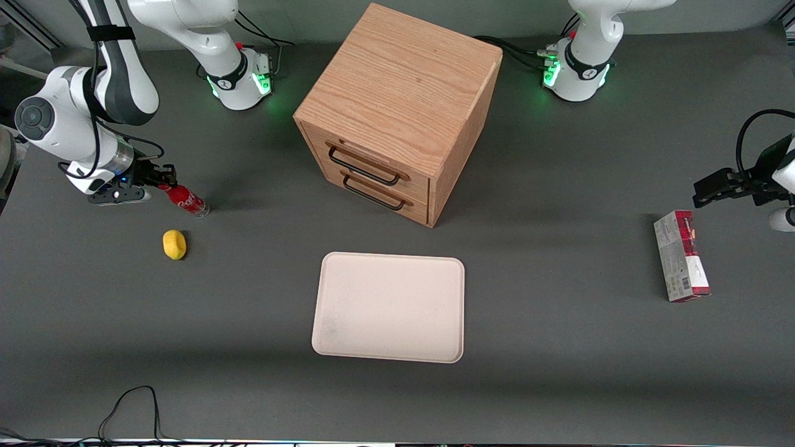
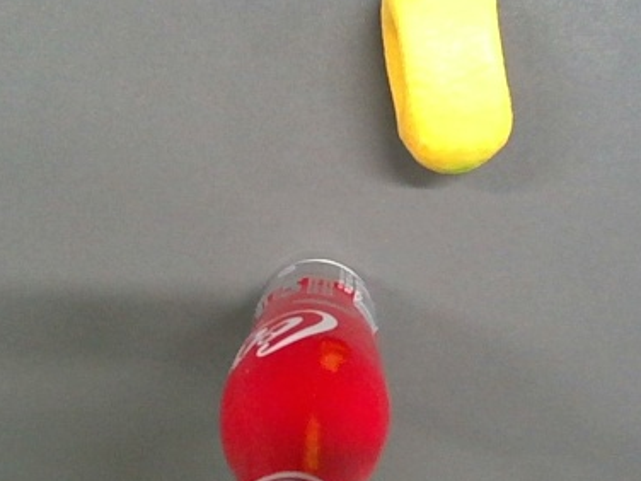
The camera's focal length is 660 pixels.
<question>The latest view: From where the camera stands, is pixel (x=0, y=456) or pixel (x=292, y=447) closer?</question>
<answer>Pixel (x=292, y=447)</answer>
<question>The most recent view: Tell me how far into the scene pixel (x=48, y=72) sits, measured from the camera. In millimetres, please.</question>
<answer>282 mm</answer>
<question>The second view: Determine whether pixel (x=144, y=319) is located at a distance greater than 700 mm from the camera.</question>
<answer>No</answer>
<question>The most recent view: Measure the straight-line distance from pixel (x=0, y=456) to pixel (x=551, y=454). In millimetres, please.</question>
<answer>273 mm</answer>
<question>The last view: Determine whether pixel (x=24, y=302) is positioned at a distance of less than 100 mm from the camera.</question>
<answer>No</answer>
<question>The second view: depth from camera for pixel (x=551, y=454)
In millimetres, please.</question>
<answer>314 mm</answer>
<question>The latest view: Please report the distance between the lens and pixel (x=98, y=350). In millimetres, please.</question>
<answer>305 mm</answer>
